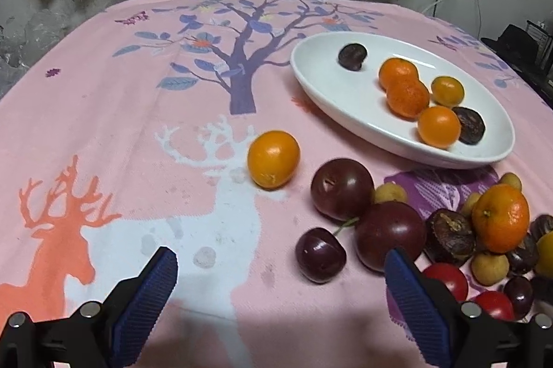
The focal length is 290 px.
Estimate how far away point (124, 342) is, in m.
0.062
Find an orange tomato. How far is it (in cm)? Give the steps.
Pixel: (275, 150)
Edges: (273, 130), (273, 188)
Apparent size = 188 - 130 = 58 px
Physical size ≈ 3.8 cm
Depth = focal length · physical size / apparent size = 290 · 3.8 / 58 = 19.0 cm
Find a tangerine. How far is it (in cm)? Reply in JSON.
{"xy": [394, 68], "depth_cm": 27.1}
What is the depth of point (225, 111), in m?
0.252
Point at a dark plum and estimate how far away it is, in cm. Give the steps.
Pixel: (321, 256)
Edges: (300, 268), (338, 241)
Apparent size = √((338 - 300)² + (268 - 241)²) = 47 px
Physical size ≈ 2.4 cm
Depth = focal length · physical size / apparent size = 290 · 2.4 / 47 = 14.8 cm
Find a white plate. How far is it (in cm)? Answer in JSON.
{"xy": [353, 97], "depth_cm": 27.6}
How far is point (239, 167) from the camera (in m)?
0.206
